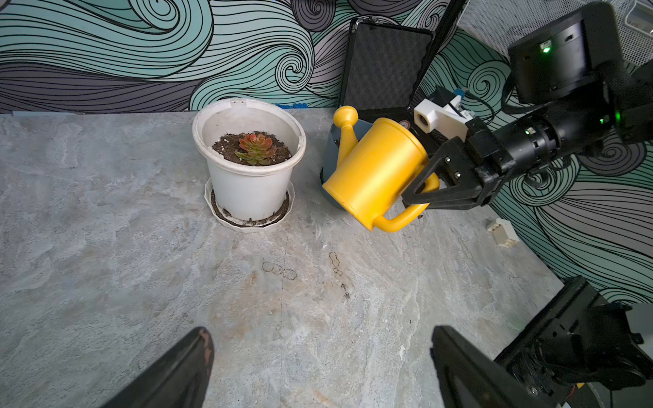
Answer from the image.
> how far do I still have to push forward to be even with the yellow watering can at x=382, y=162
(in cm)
21.7 centimetres.
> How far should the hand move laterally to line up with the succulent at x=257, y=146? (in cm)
10.6 centimetres to the left.
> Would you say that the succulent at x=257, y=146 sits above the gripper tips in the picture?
Yep.
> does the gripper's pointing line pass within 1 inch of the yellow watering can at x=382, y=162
Nope.
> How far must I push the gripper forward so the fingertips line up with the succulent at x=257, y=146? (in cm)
31.3 centimetres.
